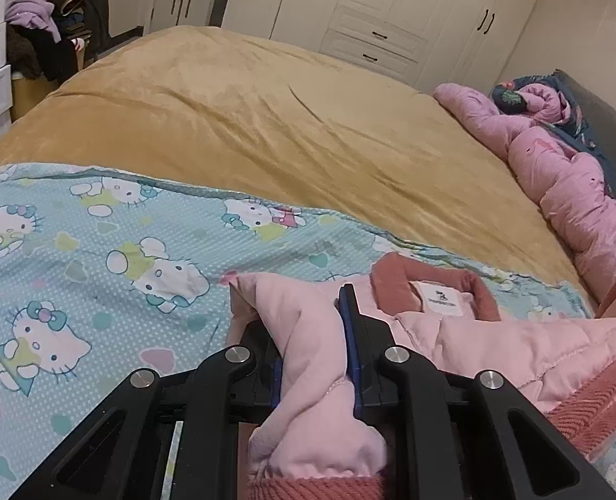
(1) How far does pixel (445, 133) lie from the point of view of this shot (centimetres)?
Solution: 105.0 centimetres
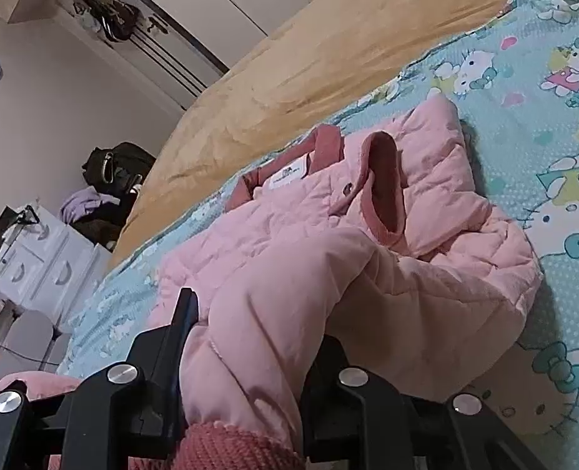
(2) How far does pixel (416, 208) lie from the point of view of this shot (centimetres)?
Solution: 34.2 centimetres
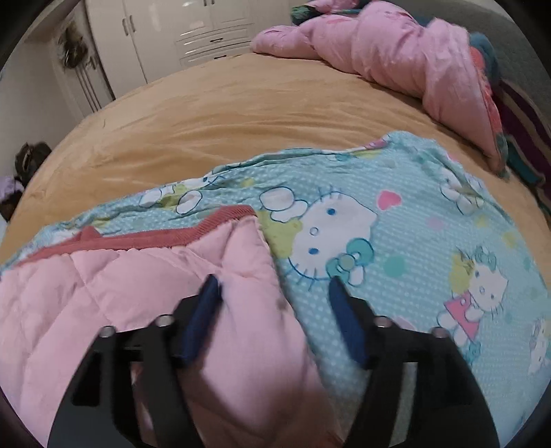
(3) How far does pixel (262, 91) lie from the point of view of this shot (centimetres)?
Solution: 42.4 centimetres
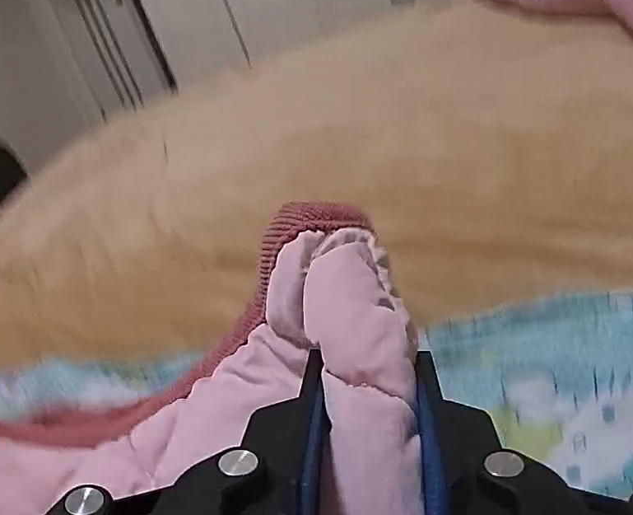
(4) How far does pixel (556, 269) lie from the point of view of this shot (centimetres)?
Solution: 34.4 centimetres
